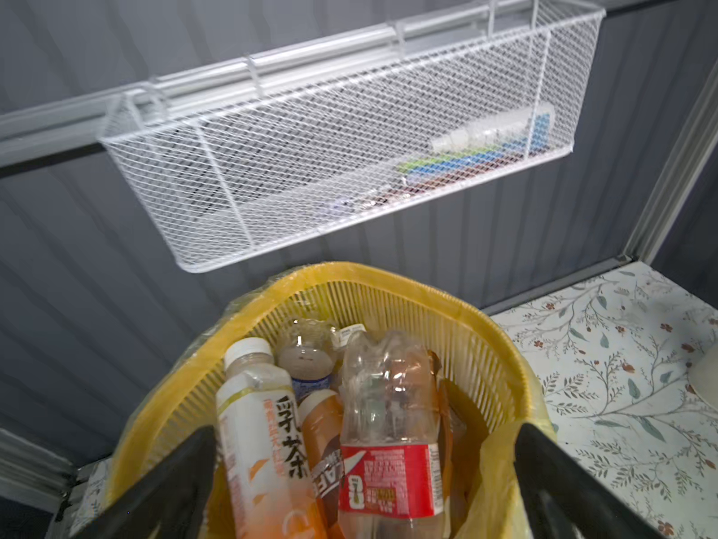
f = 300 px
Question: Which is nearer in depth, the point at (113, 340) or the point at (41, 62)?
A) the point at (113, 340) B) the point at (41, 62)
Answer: B

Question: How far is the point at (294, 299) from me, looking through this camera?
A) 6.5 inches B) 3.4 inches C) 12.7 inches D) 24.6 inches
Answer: C

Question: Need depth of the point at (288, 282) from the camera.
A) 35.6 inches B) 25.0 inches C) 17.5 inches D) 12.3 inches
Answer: D

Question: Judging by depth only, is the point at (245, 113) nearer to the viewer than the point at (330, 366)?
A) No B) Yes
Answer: B

